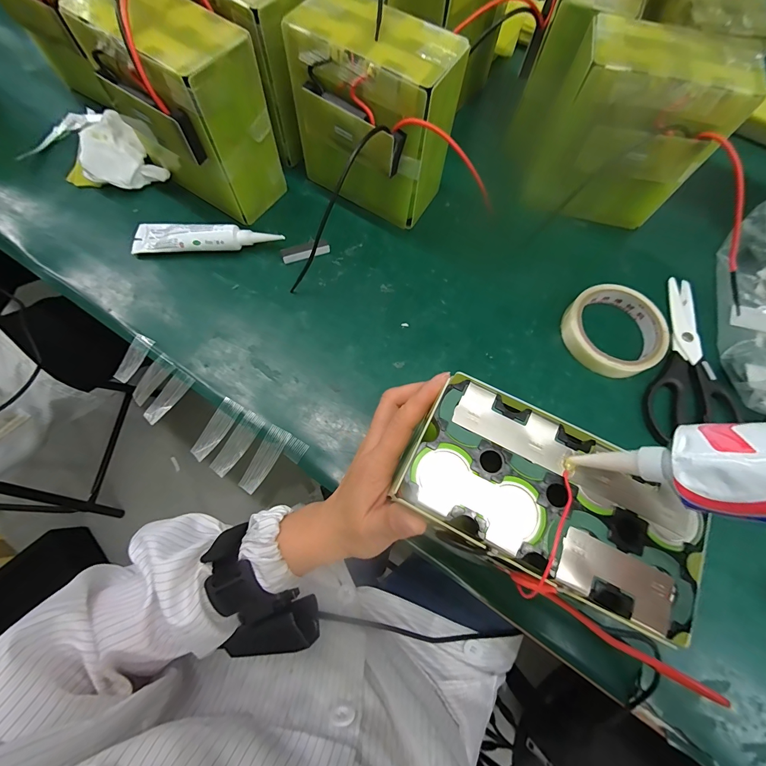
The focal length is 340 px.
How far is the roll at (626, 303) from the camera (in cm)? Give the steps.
Opposite edges: (560, 331), (669, 331)
Real size ≈ 11.0 cm
Apparent size = 669 - 560 = 109 px
Depth = focal length × real size / apparent size = 340 × 11.0 / 109 = 34.3 cm
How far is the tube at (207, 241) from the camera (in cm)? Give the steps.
Opposite edges: (133, 239), (284, 239)
Real size ≈ 16.1 cm
Apparent size = 284 - 133 = 151 px
Depth = focal length × real size / apparent size = 340 × 16.1 / 151 = 36.3 cm
